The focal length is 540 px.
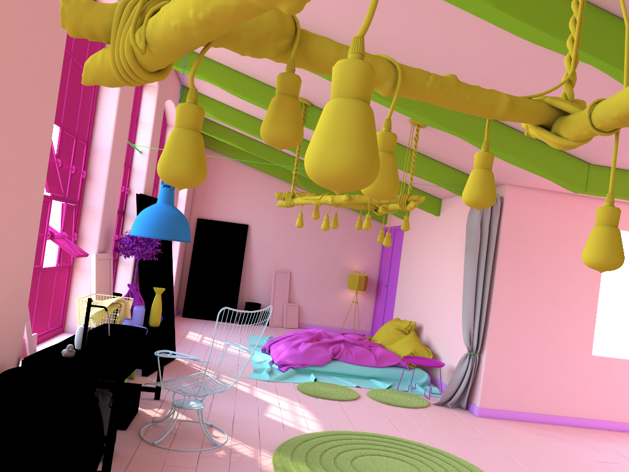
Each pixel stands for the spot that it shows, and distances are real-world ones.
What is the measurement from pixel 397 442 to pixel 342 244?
25.3 feet

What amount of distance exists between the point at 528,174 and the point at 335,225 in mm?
2360

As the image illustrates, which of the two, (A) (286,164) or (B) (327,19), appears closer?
(B) (327,19)

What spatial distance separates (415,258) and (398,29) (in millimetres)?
6439

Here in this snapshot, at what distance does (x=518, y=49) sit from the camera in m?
3.75

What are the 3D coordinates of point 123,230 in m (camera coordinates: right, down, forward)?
(-2.41, -0.15, 6.88)

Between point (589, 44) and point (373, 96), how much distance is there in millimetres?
2200

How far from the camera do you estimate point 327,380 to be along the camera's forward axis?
7.69 m

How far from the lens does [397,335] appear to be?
907cm

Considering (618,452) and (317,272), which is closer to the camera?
(618,452)

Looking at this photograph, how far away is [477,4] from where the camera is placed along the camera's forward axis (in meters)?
2.96

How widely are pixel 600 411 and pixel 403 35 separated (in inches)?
218

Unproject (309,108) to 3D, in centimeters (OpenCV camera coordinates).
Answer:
(-7, -169, 689)

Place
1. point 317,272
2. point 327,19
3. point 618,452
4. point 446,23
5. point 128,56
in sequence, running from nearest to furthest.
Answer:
point 128,56, point 446,23, point 327,19, point 618,452, point 317,272

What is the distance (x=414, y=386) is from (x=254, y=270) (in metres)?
5.47

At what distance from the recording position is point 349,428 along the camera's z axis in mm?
5647

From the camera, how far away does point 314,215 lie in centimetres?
682

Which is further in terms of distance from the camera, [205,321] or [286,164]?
[205,321]

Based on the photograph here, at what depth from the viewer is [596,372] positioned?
22.9ft

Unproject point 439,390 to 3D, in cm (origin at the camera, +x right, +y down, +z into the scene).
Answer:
(183, 217, 799)

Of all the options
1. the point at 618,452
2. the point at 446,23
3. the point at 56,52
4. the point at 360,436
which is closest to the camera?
the point at 56,52

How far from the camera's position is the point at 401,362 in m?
8.22

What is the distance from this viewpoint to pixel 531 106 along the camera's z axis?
1637mm
